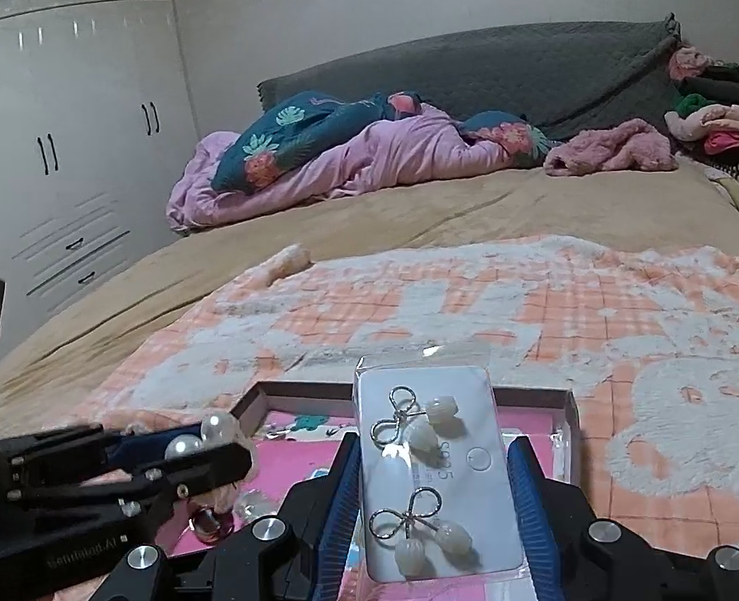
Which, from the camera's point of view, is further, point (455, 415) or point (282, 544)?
point (455, 415)

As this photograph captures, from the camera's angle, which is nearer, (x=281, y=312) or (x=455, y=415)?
(x=455, y=415)

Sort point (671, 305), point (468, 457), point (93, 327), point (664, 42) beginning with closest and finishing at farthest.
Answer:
point (468, 457)
point (671, 305)
point (93, 327)
point (664, 42)

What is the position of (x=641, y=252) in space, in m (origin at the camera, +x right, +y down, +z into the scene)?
(0.427, -0.087, 0.590)

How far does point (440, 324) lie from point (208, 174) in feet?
4.730

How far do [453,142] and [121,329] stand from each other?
1159 mm

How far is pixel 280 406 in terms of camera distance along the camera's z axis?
0.430 m

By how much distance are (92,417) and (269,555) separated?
0.535m

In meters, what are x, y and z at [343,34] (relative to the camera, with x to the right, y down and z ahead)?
(-0.195, -1.466, 2.079)

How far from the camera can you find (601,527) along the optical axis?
0.065 m

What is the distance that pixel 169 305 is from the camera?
2.900 ft

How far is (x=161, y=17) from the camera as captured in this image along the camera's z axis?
2.310m

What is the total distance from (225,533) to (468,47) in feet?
6.809

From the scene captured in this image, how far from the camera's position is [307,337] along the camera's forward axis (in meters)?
0.574

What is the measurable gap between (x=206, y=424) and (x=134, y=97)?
289.2 cm

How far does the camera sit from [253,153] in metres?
1.482

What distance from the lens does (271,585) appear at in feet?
0.209

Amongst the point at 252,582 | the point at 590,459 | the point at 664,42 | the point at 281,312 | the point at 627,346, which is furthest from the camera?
the point at 664,42

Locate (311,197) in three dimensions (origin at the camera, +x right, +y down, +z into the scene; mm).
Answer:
(-216, -376, 1556)

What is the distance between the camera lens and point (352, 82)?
2029mm

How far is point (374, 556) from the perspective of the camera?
9.2 cm

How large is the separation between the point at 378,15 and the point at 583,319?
7.071 ft
